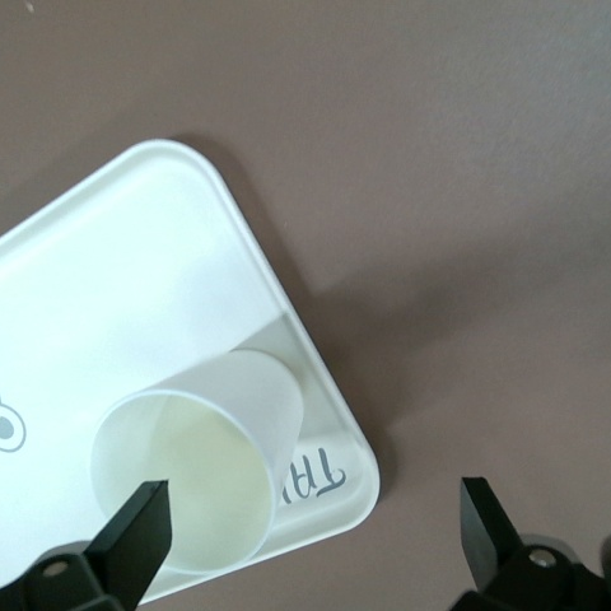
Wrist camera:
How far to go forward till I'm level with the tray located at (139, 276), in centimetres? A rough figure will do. 10 centimetres
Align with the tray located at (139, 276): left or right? left
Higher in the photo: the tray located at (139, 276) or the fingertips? the tray located at (139, 276)
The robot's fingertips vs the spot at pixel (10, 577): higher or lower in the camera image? higher
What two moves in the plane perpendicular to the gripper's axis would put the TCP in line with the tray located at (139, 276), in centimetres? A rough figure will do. 10 centimetres left, 6 centimetres up
